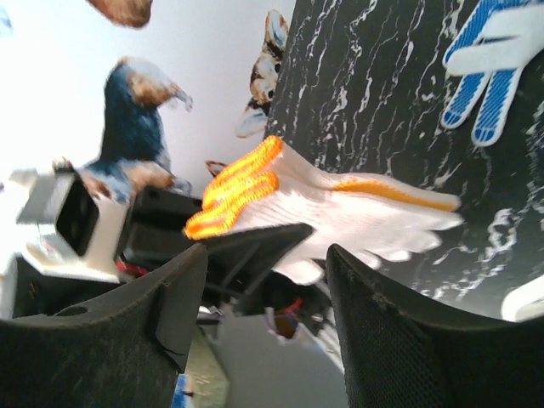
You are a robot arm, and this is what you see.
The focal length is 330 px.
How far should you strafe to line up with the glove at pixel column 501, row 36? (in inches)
About 9.1 in to the right, I think.

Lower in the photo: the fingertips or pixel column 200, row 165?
In the photo, the fingertips appear lower than pixel column 200, row 165.

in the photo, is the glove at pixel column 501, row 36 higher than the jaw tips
Yes.

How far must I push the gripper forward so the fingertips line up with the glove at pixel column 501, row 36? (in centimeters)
Around 26.2 cm to go.

